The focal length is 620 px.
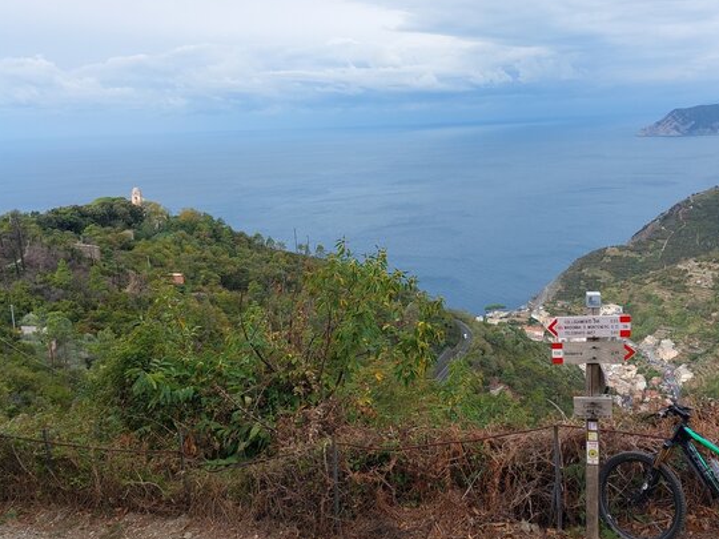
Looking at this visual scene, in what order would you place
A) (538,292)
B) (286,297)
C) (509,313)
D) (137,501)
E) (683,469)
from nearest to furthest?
(683,469)
(137,501)
(286,297)
(509,313)
(538,292)

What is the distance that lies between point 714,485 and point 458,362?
14.6ft

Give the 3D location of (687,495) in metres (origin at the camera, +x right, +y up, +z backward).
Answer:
(2.24, -1.54, -4.15)

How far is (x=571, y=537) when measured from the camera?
158 inches

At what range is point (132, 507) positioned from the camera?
16.6ft

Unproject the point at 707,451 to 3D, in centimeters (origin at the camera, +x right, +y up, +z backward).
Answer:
(240, -126, -418)

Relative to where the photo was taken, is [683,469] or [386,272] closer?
[683,469]

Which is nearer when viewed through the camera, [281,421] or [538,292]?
[281,421]

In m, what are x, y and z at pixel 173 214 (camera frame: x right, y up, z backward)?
(-13.44, 3.98, -46.13)

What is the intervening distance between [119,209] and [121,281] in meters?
14.6

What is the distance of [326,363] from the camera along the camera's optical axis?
5506 millimetres

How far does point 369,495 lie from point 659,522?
1957 mm

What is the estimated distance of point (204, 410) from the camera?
5540mm

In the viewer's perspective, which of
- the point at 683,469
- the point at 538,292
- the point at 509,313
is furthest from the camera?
the point at 538,292

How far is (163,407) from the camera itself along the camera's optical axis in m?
5.65

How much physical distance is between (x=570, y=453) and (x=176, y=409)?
336 centimetres

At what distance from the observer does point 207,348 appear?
243 inches

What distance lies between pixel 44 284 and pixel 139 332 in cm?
2096

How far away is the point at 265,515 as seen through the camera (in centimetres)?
462

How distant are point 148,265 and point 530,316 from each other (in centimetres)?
2893

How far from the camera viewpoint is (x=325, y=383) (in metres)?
5.45

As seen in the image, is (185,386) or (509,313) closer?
(185,386)

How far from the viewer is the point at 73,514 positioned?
519cm
